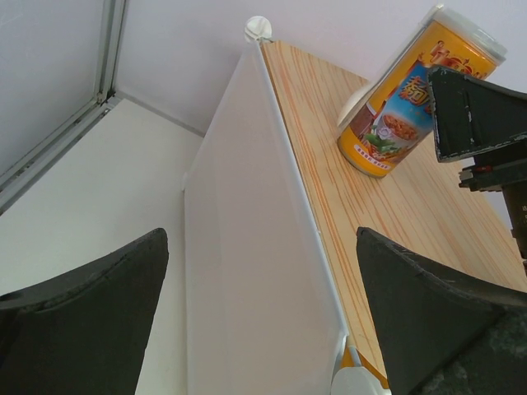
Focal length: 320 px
To push the can seen at column 384, row 125 toward the gripper, which side of it should your hand go on, left or right, as seen from the camera?
right

If the gripper ignored the item closer to the image's top edge, which of the pale lid seen at column 449, row 18 or the can seen at column 384, row 125 would it pick?
the can

If a grasp were aimed at the exact centre of this view, on which side of the can seen at column 384, row 125 would the gripper close, right or left?
left

After a horizontal flip of this photo, the pale lid seen at column 449, row 18 would be on which side of the gripper: right or left?
left

